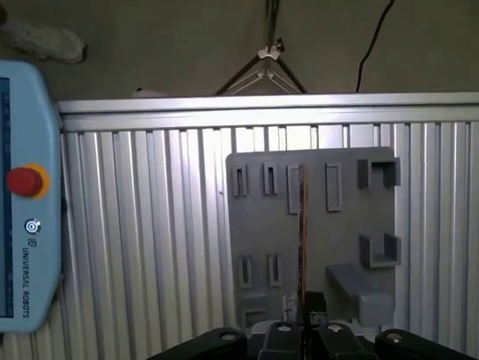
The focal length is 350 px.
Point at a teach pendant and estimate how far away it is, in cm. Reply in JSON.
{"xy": [18, 197], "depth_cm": 36.7}
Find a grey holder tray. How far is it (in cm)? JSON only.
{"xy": [343, 221], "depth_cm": 43.1}
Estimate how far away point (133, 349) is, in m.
0.436
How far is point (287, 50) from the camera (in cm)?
116.4
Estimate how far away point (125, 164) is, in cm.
41.3
